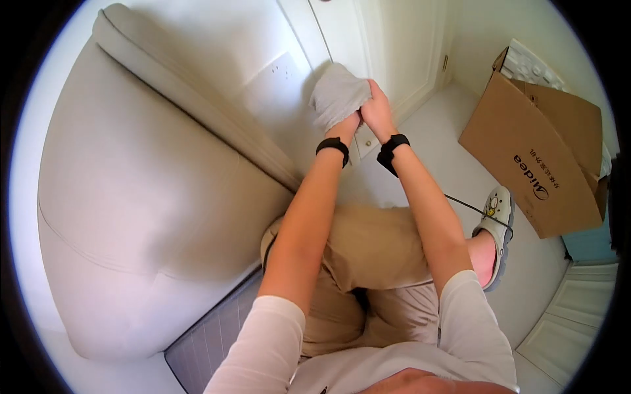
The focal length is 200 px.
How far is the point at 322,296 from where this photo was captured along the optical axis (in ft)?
1.383

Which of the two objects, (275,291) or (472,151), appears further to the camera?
(472,151)

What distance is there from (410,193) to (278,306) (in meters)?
0.290

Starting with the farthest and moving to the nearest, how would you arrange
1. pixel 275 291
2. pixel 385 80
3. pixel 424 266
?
pixel 385 80 > pixel 424 266 > pixel 275 291

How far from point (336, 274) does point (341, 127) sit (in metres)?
0.293

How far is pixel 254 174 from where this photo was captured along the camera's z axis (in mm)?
312

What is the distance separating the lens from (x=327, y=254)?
348 mm

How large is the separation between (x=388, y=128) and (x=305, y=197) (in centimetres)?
21.2

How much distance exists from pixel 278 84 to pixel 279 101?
0.049 metres

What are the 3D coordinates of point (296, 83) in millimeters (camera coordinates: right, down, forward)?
(-50, -307, 449)

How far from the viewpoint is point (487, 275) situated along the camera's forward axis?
1.036 feet

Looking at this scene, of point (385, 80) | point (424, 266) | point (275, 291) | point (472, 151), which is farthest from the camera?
point (472, 151)

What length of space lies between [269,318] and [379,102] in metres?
0.425

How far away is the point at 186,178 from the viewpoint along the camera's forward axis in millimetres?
221

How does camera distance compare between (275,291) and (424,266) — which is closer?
(275,291)

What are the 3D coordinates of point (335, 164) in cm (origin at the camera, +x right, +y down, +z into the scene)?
(3.5, -7.1, 36.4)

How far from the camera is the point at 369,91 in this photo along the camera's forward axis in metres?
0.383

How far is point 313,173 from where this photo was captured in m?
0.351

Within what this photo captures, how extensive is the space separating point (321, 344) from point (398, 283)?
9.45 inches

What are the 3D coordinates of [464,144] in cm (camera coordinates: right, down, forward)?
(77.4, -31.3, 81.7)

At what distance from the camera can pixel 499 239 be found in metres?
0.318

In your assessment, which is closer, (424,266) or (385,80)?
(424,266)

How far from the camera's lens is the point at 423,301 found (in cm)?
37.8
